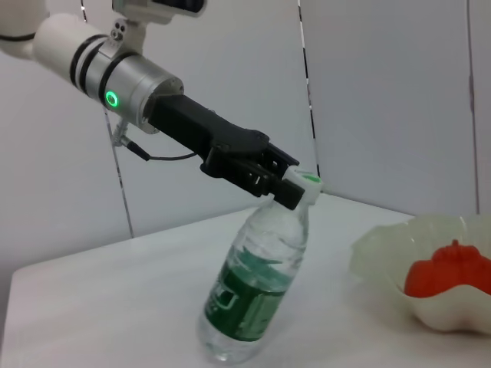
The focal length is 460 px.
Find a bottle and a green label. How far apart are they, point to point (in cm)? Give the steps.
Bottle: at (265, 257), depth ≈ 36.6 cm
Green label: at (241, 310), depth ≈ 37.4 cm
Offset in the image plane ≈ 4.7 cm
Depth offset = 37.4 − 36.6 = 0.8 cm
Straight-line distance = √(offset in the image plane² + depth offset²) = √(4.7² + 0.8²) = 4.8 cm
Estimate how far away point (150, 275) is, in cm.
66.4
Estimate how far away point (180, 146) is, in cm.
86.7
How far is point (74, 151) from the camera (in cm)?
80.2
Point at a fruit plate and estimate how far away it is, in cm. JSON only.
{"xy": [384, 256], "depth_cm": 50.8}
